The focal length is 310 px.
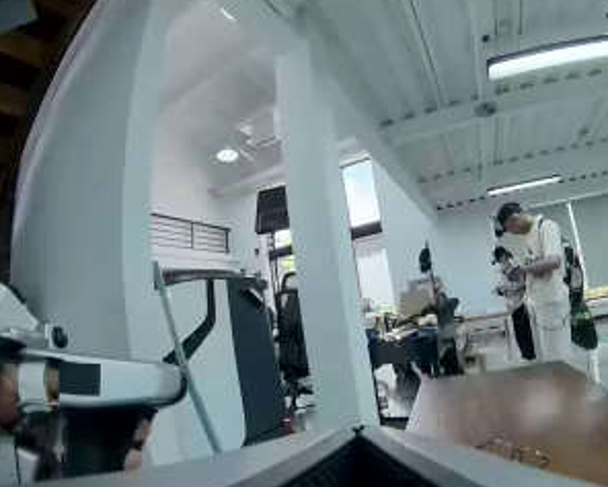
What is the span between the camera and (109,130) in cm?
96.3

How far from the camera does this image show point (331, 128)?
1.766m

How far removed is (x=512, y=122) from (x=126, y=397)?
4.076m

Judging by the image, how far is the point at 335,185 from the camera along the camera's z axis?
1605 millimetres

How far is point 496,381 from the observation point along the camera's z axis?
0.933 meters

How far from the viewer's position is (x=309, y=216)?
5.063 feet

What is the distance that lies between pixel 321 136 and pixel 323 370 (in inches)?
46.74

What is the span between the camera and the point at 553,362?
3.076ft

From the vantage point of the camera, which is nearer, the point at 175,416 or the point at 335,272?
the point at 175,416

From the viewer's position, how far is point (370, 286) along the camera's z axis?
676.1cm

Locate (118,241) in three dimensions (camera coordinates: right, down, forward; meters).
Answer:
(-0.531, -0.013, 0.847)

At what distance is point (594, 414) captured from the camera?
478 millimetres

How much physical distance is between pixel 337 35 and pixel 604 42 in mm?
1870

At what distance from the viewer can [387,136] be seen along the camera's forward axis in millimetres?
3107

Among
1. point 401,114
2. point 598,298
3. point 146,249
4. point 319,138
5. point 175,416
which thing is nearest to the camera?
point 146,249

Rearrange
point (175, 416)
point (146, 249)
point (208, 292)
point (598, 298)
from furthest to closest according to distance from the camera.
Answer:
point (598, 298)
point (208, 292)
point (175, 416)
point (146, 249)

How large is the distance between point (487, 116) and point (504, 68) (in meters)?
0.572

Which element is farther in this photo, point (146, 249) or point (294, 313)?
point (294, 313)

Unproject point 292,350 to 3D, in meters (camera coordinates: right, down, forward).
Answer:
(-0.098, 0.789, 2.228)

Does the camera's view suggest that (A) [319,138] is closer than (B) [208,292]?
No

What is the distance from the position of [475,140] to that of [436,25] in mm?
2025

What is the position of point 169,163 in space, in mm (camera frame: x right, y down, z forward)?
(-3342, -1991, 7548)

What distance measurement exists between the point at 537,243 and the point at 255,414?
211.2 cm
